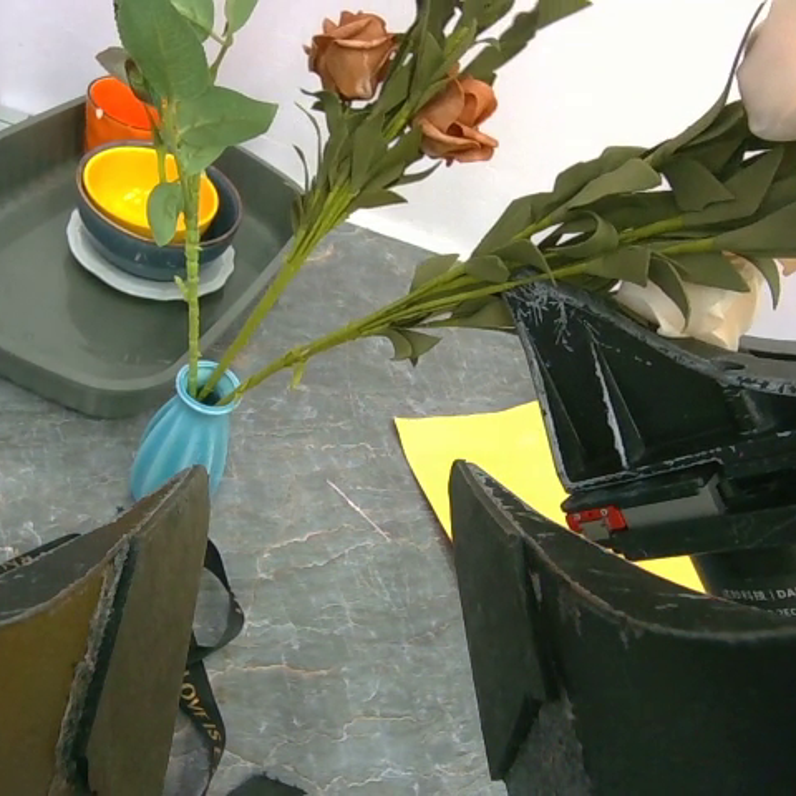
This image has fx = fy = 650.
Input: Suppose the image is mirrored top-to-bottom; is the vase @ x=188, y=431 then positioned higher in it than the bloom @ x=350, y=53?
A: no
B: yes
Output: B
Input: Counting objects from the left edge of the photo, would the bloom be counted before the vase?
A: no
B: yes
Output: A
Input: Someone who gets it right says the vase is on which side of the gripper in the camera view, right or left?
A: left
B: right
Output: A
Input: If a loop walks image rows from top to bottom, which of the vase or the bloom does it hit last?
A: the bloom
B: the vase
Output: B
